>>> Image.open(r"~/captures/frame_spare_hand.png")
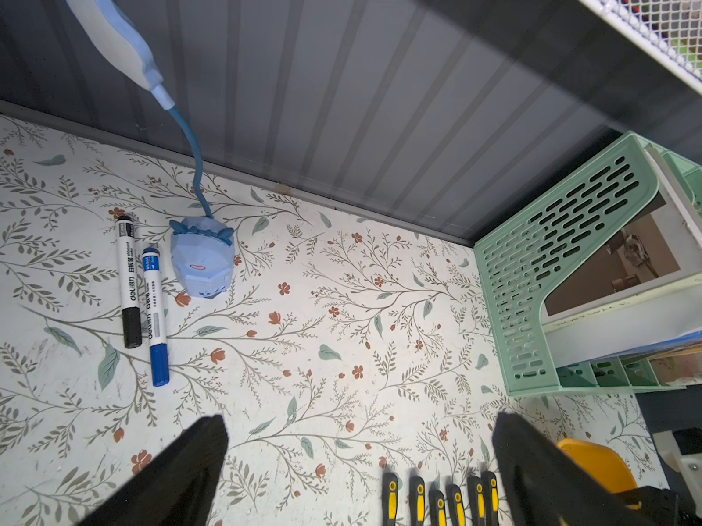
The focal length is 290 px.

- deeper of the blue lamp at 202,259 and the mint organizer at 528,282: The mint organizer.
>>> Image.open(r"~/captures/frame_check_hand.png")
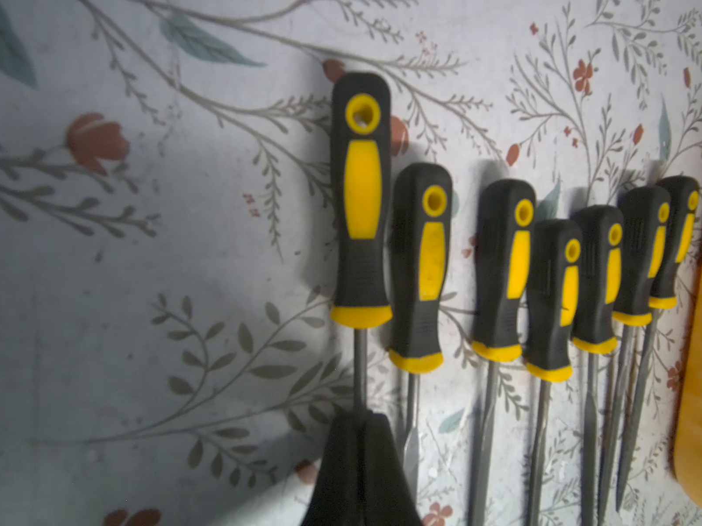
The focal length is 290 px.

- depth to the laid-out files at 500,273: 10 cm.
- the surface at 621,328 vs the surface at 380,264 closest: The surface at 380,264.
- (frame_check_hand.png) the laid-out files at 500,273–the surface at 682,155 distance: 15 cm.
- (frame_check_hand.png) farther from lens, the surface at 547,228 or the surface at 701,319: The surface at 701,319.
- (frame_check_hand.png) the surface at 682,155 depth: 16 cm.
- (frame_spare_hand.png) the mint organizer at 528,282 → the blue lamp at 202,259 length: 44 cm.
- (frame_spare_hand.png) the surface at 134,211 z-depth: 36 cm.
